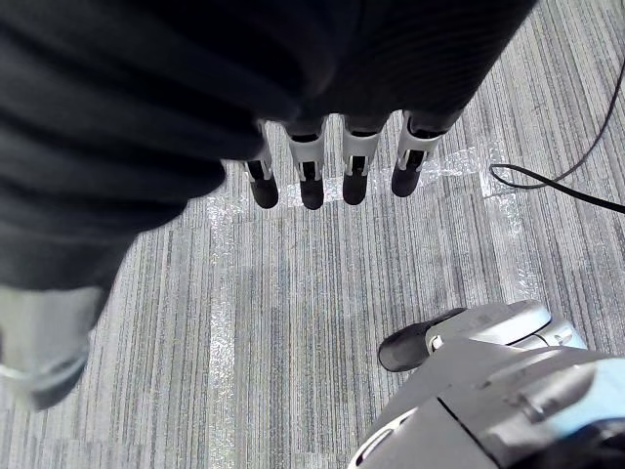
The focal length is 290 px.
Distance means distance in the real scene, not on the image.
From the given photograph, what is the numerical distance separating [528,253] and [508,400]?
54.7cm

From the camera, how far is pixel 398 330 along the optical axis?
56.4cm

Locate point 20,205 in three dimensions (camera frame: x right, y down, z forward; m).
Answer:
(-0.055, -0.008, 0.056)

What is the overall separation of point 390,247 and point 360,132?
1.641 feet

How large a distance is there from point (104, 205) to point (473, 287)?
24.29 inches

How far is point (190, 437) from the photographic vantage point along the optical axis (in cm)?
61.4

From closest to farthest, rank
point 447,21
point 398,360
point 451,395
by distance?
1. point 447,21
2. point 451,395
3. point 398,360

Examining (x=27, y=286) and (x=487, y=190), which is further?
(x=487, y=190)

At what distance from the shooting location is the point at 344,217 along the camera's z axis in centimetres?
63.8

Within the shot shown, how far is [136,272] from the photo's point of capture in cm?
72.9

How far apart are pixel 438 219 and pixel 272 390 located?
0.486 m

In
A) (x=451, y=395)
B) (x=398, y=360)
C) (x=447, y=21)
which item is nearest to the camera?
(x=447, y=21)

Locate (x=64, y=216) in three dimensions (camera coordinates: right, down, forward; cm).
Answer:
(-5.0, -0.6, 6.0)

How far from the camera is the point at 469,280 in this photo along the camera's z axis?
0.559 metres

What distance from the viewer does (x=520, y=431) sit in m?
0.105

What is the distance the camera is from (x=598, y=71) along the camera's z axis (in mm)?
591

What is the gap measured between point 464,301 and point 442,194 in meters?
0.217

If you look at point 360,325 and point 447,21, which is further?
point 360,325

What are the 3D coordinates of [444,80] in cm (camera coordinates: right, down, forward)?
(3.6, -4.3, 7.6)

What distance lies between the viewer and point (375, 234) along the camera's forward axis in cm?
61.6

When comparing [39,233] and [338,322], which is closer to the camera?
[39,233]

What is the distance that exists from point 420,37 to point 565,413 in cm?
13.1

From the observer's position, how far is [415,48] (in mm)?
66
